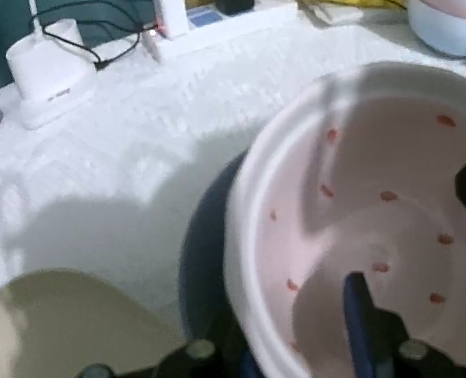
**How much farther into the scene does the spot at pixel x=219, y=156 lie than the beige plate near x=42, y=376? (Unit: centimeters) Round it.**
approx. 10 cm

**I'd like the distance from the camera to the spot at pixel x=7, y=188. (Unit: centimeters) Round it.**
approx. 28 cm

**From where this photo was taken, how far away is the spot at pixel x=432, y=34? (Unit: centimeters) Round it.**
approx. 31 cm

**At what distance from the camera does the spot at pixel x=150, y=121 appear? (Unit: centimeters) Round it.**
approx. 31 cm

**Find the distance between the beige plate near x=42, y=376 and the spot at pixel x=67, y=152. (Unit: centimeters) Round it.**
approx. 19 cm

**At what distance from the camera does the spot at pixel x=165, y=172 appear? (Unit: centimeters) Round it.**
approx. 27 cm

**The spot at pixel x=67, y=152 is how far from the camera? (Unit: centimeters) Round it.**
approx. 30 cm

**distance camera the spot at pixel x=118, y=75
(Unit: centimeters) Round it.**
approx. 37 cm

